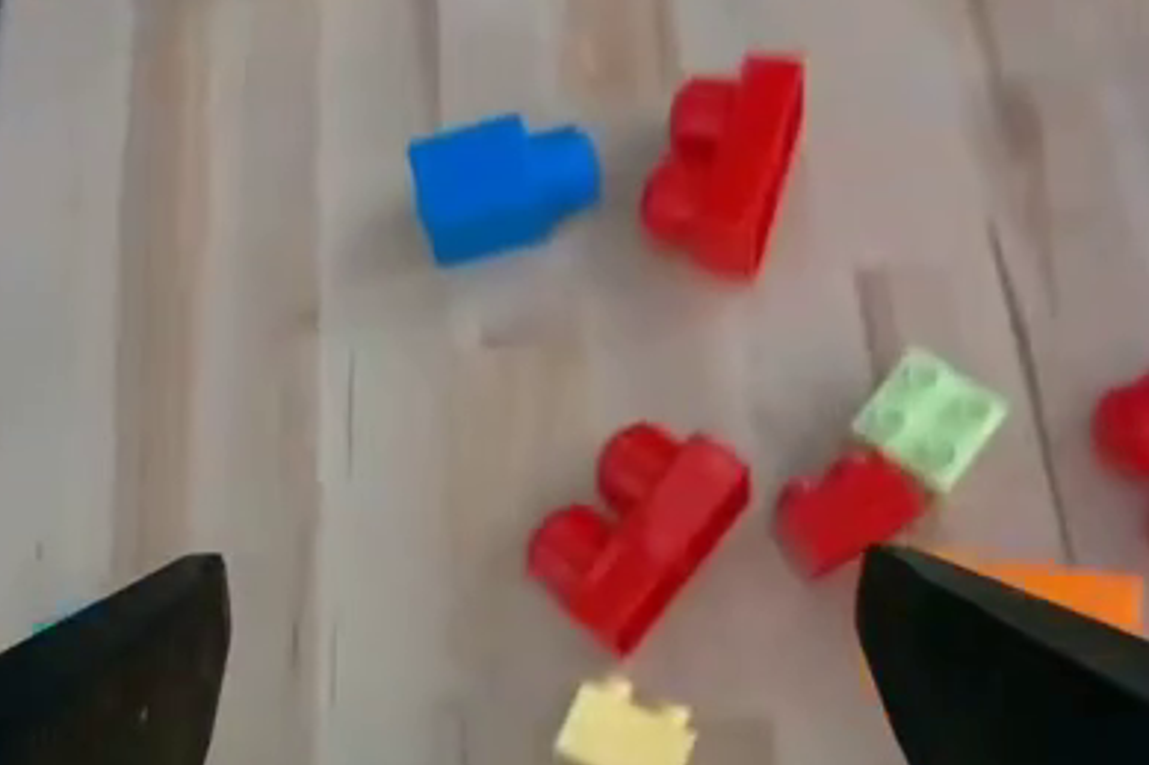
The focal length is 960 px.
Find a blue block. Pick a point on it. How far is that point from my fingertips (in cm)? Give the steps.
Where the fingertips would meet: at (568, 606), depth ≈ 10.9 cm
Blue block: at (503, 184), depth ≈ 30.2 cm
Forward = object depth - fingertip depth = 30.2 - 10.9 = 19.3 cm
Right of the fingertips ≈ -0.2 cm
Down from the fingertips ≈ -10.0 cm
Straight-line distance = √(forward² + right² + down²) = √(19.3² + (-0.2)² + (-10.0)²) = 21.7 cm
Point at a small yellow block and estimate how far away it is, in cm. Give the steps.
Pixel: (624, 739)
Opposite edges: (568, 707), (686, 762)
Apparent span = √((686 - 568)² + (762 - 707)²) = 130 px
Real span ≈ 3.3 cm
Depth = focal length · real span / apparent span = 960 · 3.3 / 130 = 24.4 cm
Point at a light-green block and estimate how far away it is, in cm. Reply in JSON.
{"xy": [928, 414], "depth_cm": 27.0}
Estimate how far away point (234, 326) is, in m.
0.338
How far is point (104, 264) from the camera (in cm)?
35.5
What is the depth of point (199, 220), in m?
0.354
